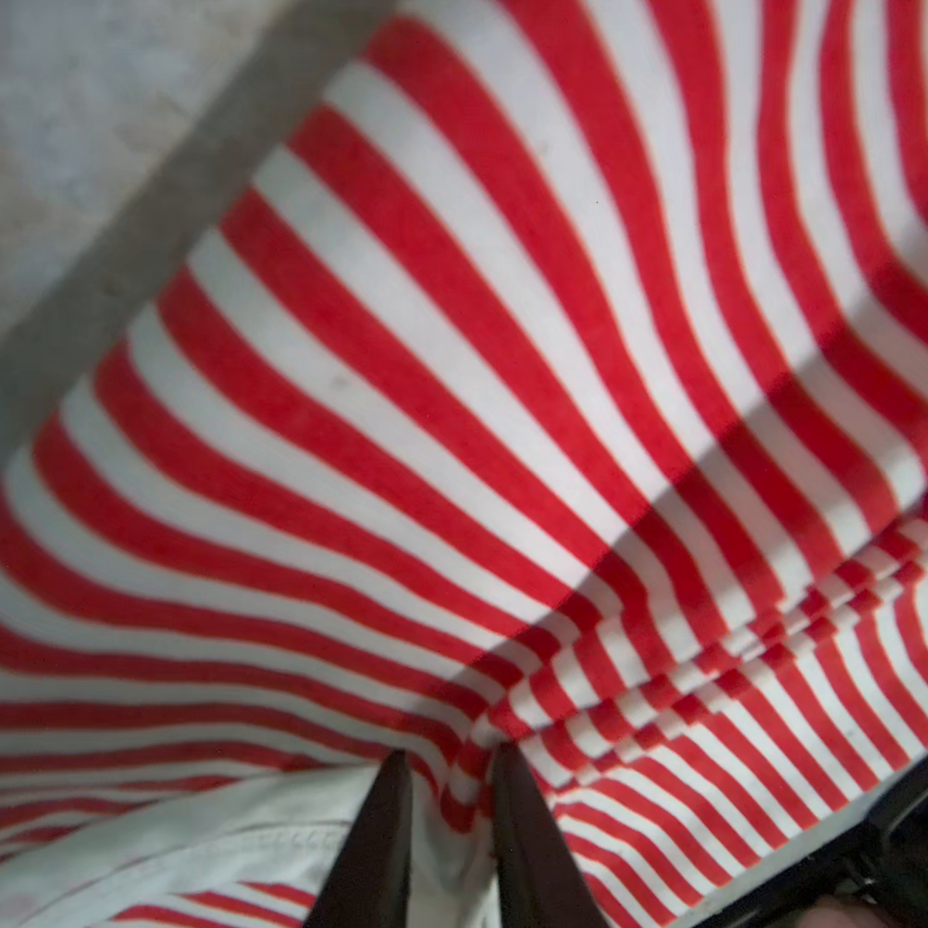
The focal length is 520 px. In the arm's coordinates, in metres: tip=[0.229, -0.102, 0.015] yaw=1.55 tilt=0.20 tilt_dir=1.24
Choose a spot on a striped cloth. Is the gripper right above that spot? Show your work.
Striped cloth: pixel (827, 240)
Going straight down, the gripper lands at: (442, 735)
Offset right in the image ≈ 0.049 m
Offset up in the image ≈ 0.083 m
Image right, in the arm's axes = (cos(yaw), sin(yaw)) = (cos(1.55), sin(1.55)) = (0.021, 1.000)
Image up, in the arm's axes = (-sin(yaw), cos(yaw)) = (-1.000, 0.021)
Move = offset right × image right + offset up × image up = 0.049 × (0.021, 1.000) + 0.083 × (-1.000, 0.021) = (-0.082, 0.051) m
Goal = tip + move = (0.229, -0.102) + (-0.082, 0.051) = (0.147, -0.051) m
Length of the move = √((-0.082)² + 0.051²) = 0.097 m
Lined up (within 0.02 m)? 0.097 ≥ 0.02, so no
